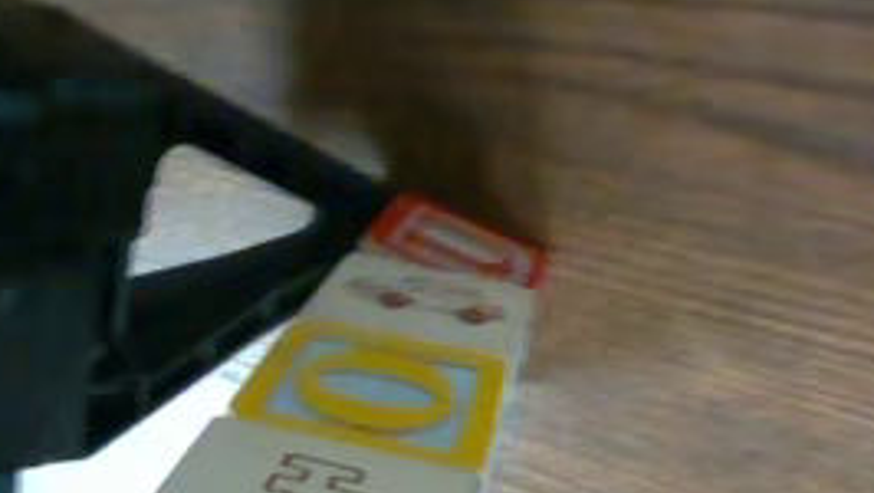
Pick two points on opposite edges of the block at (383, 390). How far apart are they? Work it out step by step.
Real size: about 3.1 cm
Endpoints: (263, 364), (497, 416)
Size in pixels = sqrt((497 - 263)^2 + (416 - 364)^2) = 240 px
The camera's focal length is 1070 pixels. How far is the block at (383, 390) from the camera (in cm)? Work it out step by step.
Depth = focal length * real size / size in pixels = 1070 * 3.1 / 240 = 13.8 cm
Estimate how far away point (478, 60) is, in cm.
19.3
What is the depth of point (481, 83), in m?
0.194
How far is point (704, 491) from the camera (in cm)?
18.8
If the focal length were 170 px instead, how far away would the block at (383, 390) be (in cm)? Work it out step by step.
Depth = focal length * real size / size in pixels = 170 * 3.1 / 240 = 2.2 cm
